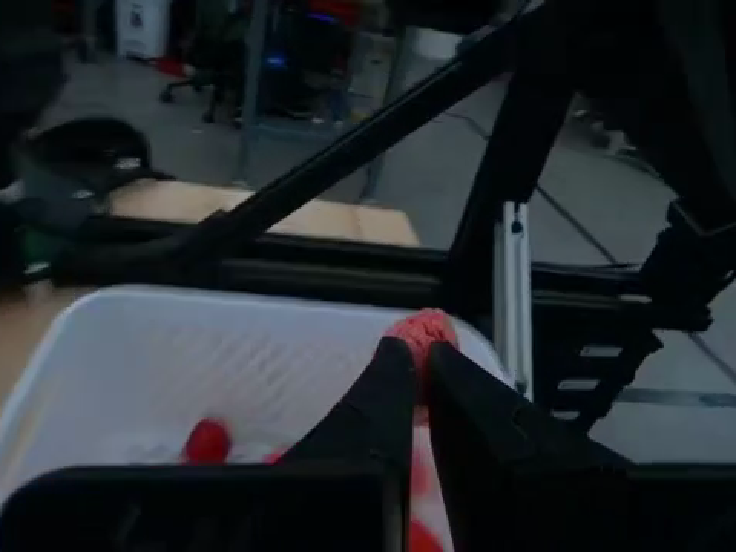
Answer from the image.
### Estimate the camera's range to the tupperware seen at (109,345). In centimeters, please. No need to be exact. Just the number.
24

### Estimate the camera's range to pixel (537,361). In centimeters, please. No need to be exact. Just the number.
46

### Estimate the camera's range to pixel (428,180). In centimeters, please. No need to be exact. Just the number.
286

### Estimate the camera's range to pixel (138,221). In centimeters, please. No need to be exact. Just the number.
40

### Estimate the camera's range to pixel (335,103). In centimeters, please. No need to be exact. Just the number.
278

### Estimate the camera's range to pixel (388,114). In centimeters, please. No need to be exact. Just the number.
32

